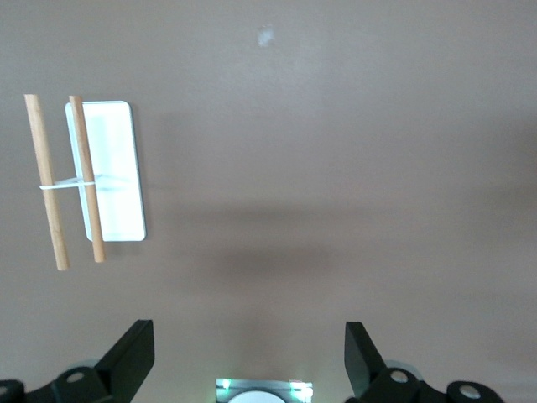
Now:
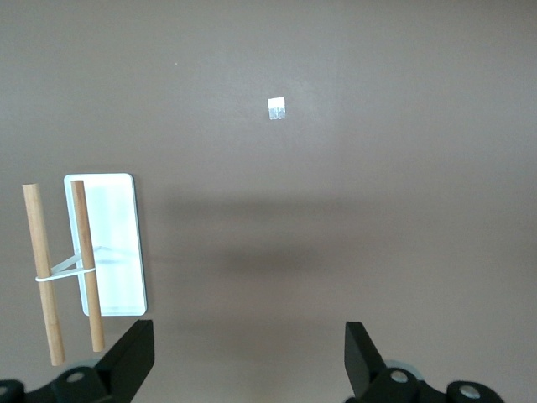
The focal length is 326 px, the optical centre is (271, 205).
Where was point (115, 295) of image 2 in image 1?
[115, 222]
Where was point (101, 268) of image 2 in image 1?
[103, 195]
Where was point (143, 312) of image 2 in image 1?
[142, 238]
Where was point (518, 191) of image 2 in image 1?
[503, 116]
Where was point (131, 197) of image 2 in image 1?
[128, 125]
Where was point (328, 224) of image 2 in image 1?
[316, 150]
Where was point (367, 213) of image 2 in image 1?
[355, 139]
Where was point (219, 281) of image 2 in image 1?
[213, 208]
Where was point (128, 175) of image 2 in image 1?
[126, 103]
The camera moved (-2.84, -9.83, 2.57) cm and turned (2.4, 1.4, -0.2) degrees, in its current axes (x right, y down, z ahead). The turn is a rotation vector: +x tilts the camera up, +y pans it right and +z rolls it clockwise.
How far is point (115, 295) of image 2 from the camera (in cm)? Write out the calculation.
Same point in image 1: (115, 222)
Lens distortion: small
Without the rotation = (115, 222) rotated by (-2.4, -1.4, 0.2) degrees = (105, 235)
Shift in y = 235 - 295 = -60 px
Pixels from centre = 235 - 205 = 30 px
Depth = (focal length · move down - pixels from centre · move ahead) / shift = (326 · (-9.83) - 30 · 2.57) / (-60) = (-3204.58 - 77.1) / (-60) = -3281.68 / (-60) = 54.7 cm
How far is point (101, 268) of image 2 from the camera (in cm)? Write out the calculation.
Same point in image 1: (103, 195)
Lens distortion: small
Without the rotation = (103, 195) rotated by (-2.4, -1.4, 0.2) degrees = (93, 208)
Shift in y = 208 - 268 = -60 px
Pixels from centre = 208 - 205 = 3 px
Depth = (focal length · move down - pixels from centre · move ahead) / shift = (326 · (-9.83) - 3 · 2.57) / (-60) = (-3204.58 - 7.71) / (-60) = -3212.29 / (-60) = 53.5 cm
